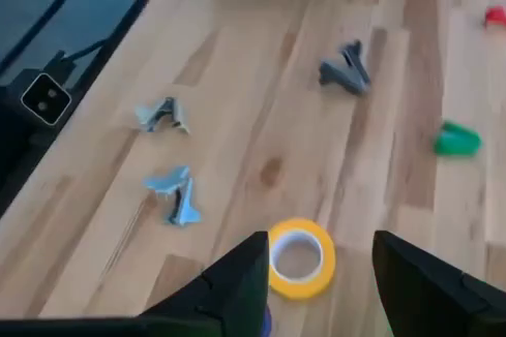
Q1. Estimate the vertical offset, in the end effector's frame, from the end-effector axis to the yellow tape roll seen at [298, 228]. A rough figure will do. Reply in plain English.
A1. The TCP, moving up or down in the end effector's frame to center on the yellow tape roll seen at [298, 228], needs to go 7 cm down.

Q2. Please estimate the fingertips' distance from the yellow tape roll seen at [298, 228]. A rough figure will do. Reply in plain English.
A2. The gap between the jaw tips and the yellow tape roll is about 17 cm.

